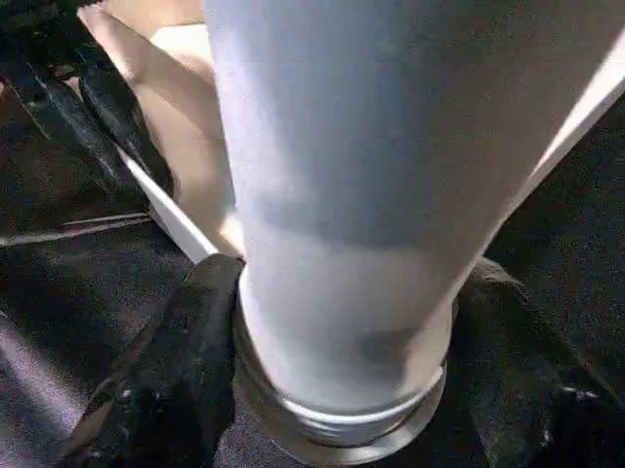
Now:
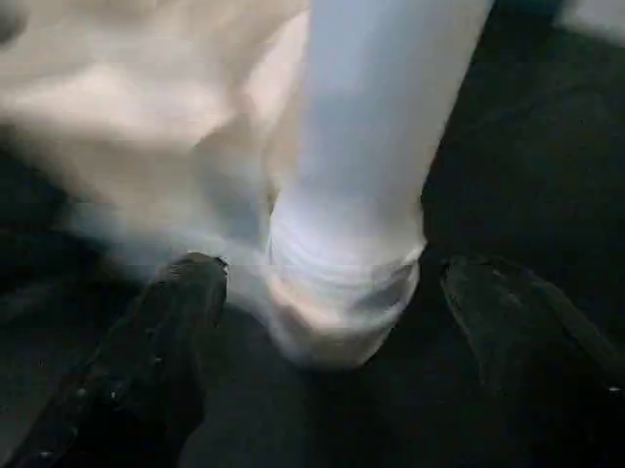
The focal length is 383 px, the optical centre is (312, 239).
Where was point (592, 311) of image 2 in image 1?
out of view
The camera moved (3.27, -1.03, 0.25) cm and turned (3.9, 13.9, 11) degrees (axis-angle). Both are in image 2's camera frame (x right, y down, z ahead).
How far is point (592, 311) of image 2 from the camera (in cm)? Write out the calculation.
Match in image 1: out of view, so can't triangulate
Depth by eye ≈ 19.6 cm
